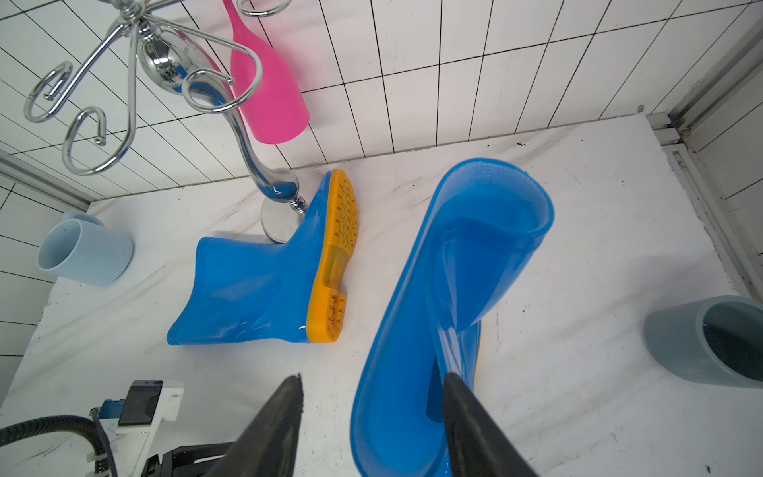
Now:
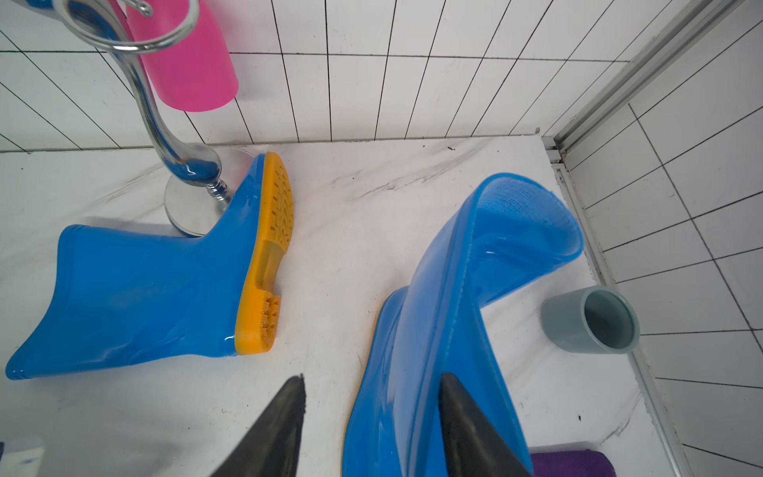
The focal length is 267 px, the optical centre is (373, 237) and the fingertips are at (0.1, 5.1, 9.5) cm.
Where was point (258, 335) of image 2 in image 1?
[324, 326]
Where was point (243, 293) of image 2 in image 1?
[312, 290]
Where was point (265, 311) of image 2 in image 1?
[330, 306]
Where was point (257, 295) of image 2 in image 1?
[323, 292]
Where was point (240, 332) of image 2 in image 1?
[310, 323]
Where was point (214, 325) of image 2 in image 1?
[291, 316]
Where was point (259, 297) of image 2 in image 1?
[325, 293]
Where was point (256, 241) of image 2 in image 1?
[323, 246]
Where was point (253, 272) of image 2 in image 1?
[321, 272]
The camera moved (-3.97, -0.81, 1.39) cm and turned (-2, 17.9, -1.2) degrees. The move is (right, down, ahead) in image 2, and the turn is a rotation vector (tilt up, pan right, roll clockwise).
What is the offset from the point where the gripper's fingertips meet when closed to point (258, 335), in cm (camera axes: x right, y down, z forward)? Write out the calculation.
Same point in image 1: (324, 326)
Lens distortion: small
Without the rotation = (324, 326) rotated by (2, -17.9, 1.2) degrees = (228, 323)
Shift in x = 228 - 258 = -30 px
Pixels from centre = 228 - 373 = -145 px
Depth = (focal length * move right - pixels from centre * move ahead) / shift = (267 * (-3.97) - (-145) * 1.39) / (-30) = (-1059.99 - (-201.55)) / (-30) = -858.44 / (-30) = 28.6 cm
Right of the camera: about -12.3 cm
Down from the camera: about 9.7 cm
From the fingertips = (right, down, depth) - fingertips = (-12.3, 9.7, 28.6) - (0.1, 5.1, 9.5) = (-12.4, 4.6, 19.1) cm
Would the fingertips close on that exact spot? no
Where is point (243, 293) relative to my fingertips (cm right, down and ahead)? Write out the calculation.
Same point in image 1: (312, 290)
Lens distortion: small
Without the rotation = (312, 290) rotated by (2, -17.9, 1.2) degrees = (214, 284)
Shift in x = 214 - 243 = -29 px
Pixels from centre = 214 - 373 = -159 px
Depth = (focal length * move right - pixels from centre * move ahead) / shift = (267 * (-3.97) - (-159) * 1.39) / (-29) = (-1059.99 - (-221.01)) / (-29) = -838.98 / (-29) = 28.9 cm
Right of the camera: about -14.1 cm
Down from the camera: about 5.6 cm
From the fingertips = (right, down, depth) - fingertips = (-14.1, 5.6, 28.9) - (0.1, 5.1, 9.5) = (-14.2, 0.5, 19.4) cm
Would the fingertips close on that exact spot? no
